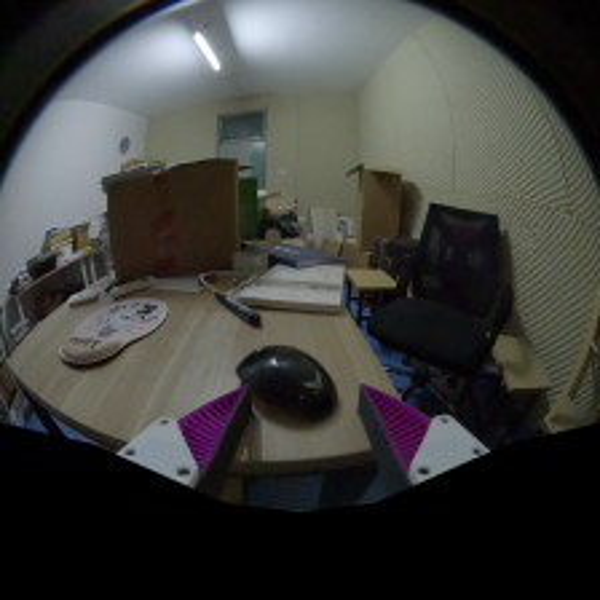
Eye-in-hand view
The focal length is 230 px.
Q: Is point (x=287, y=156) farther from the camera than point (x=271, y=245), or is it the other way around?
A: point (x=287, y=156)
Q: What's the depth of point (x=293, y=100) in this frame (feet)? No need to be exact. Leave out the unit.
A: 10
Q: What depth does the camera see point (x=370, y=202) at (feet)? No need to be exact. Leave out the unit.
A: 6
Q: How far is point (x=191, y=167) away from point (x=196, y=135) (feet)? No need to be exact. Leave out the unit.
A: 13
